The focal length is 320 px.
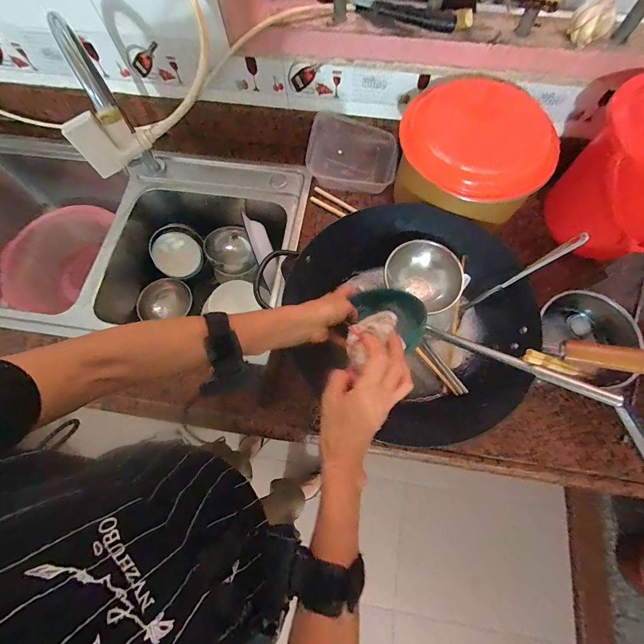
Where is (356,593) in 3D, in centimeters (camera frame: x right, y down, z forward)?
(3.0, 24.0, 28.2)

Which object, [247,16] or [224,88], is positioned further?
[224,88]

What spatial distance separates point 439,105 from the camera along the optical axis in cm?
46.6

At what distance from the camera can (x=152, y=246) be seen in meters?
0.707

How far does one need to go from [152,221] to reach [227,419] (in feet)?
1.494

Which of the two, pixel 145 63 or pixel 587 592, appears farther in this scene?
pixel 587 592

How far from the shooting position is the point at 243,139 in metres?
0.674

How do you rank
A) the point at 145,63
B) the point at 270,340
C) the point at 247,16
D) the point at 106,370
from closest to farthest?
the point at 106,370 → the point at 270,340 → the point at 247,16 → the point at 145,63

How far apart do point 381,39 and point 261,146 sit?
0.296m

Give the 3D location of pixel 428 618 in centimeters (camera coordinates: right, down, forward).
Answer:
(38.0, 105.4, 113.4)

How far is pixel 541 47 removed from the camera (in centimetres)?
47.2

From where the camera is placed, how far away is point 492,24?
48.0 cm

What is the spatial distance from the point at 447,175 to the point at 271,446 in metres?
1.055

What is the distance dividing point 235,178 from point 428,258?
0.436m

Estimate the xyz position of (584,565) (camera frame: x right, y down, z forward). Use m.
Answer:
(0.846, 0.785, 1.028)

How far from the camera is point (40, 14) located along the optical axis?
530 millimetres

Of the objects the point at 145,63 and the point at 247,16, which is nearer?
the point at 247,16

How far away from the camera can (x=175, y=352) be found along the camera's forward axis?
1.095ft

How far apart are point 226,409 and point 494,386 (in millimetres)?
416

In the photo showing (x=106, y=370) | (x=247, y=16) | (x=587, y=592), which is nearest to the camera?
(x=106, y=370)

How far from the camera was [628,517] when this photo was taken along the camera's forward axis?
1003mm

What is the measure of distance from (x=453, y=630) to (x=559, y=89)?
1542 mm

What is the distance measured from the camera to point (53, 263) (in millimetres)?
799
